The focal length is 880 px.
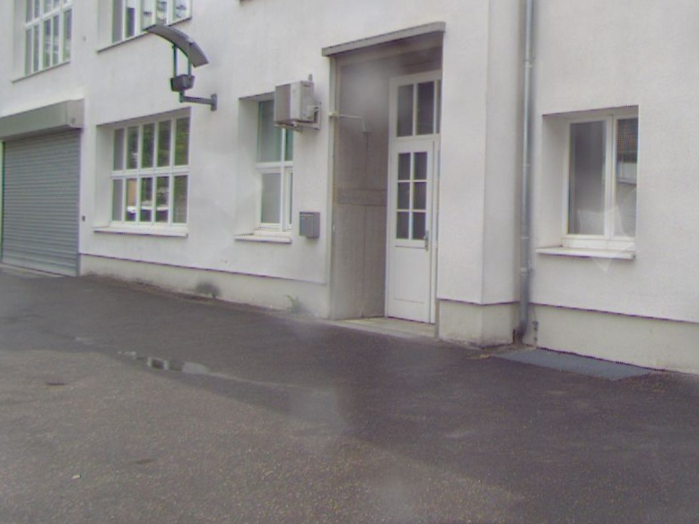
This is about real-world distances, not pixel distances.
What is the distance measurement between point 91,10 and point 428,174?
36.4 ft

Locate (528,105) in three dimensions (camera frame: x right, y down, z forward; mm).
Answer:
(1982, -1666, 9538)

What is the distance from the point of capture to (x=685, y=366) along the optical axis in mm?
7983

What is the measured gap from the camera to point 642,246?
27.3 ft

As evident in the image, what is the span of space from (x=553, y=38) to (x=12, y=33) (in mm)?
19654

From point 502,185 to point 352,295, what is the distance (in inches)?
130

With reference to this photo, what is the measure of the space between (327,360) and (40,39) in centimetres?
1528

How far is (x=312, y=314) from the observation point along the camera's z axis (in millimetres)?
12200

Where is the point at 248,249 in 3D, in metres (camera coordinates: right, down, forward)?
(-1.50, -0.19, 13.91)

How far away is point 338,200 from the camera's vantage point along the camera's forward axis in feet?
39.7

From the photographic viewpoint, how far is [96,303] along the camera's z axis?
13.7 metres

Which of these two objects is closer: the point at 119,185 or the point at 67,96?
the point at 119,185

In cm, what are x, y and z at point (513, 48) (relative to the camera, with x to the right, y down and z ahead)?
(184, -230, 967)

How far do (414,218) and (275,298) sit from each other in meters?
2.30

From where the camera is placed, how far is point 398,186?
12.5 metres

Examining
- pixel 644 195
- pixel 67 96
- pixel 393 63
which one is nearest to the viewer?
pixel 644 195

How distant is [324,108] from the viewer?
11993 mm

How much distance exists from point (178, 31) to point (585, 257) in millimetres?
9443

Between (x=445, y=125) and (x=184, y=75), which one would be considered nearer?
(x=445, y=125)

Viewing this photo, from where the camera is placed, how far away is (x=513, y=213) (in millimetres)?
9823

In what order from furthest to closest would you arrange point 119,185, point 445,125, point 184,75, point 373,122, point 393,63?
point 119,185, point 184,75, point 373,122, point 393,63, point 445,125

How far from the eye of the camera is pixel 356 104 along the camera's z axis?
12143 millimetres

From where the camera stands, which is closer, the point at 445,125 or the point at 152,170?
the point at 445,125
